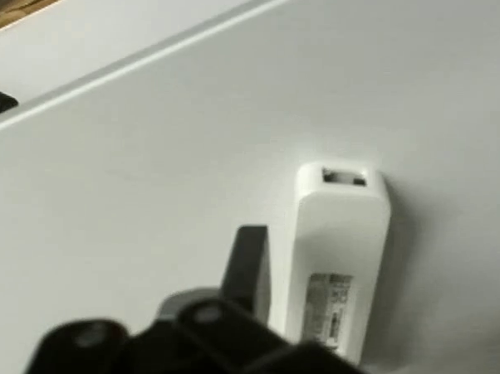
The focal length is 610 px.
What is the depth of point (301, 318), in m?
0.193
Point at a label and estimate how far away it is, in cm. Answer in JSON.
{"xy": [327, 309], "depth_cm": 19.2}
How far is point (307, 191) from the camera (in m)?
0.170
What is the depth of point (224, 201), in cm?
18.6
